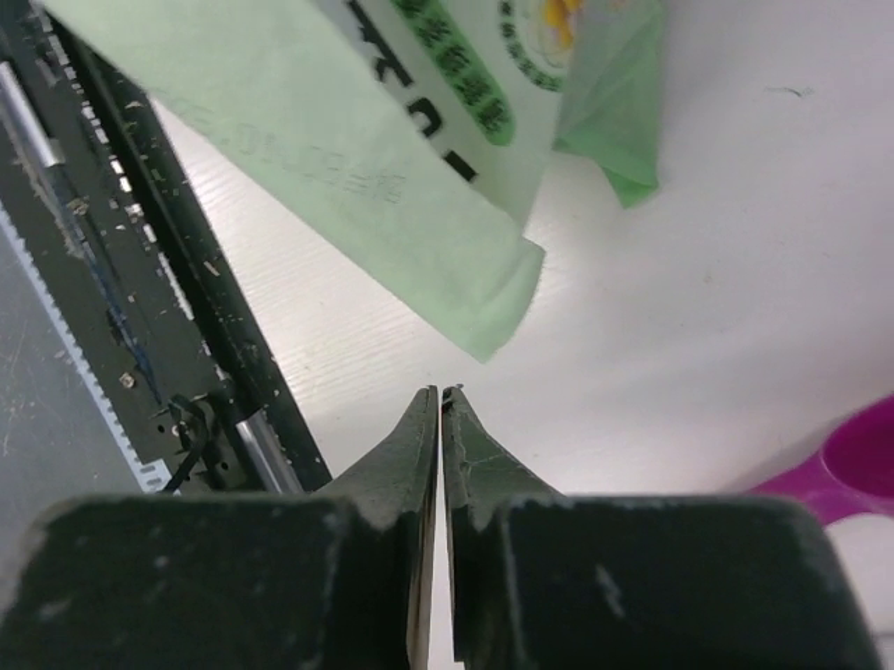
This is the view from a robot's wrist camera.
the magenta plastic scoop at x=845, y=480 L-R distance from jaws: 17 cm right
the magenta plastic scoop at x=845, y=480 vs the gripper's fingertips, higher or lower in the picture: lower
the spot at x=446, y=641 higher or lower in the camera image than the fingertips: lower
